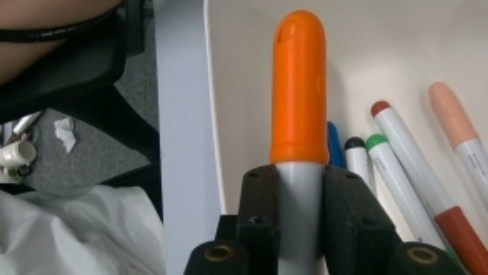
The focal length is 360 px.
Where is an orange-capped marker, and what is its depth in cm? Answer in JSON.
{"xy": [297, 94], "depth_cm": 10.5}
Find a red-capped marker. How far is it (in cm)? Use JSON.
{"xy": [425, 187], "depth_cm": 23.5}
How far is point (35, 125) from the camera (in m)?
1.386
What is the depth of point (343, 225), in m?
0.079
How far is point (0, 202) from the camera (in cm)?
37.4
